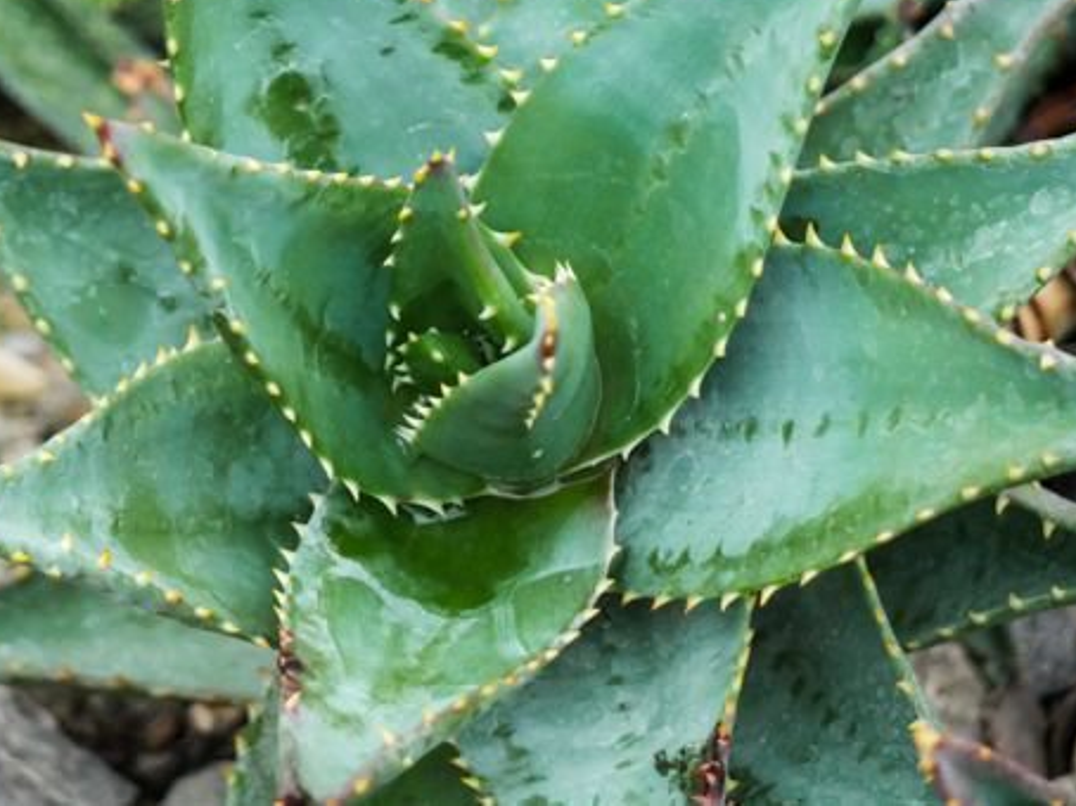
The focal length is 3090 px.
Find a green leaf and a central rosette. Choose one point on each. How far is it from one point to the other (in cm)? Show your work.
Green leaf: at (695, 129), depth ≈ 67.9 cm
Central rosette: at (484, 342), depth ≈ 67.4 cm
Gap in the image plane ≈ 6.6 cm
Depth gap = 67.9 - 67.4 = 0.5 cm
Distance = √(gap in the image plane² + depth gap²) = √(6.6² + 0.5²) = 6.6 cm
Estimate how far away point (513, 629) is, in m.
0.662
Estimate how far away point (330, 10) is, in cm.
70.4
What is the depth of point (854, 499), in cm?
65.6
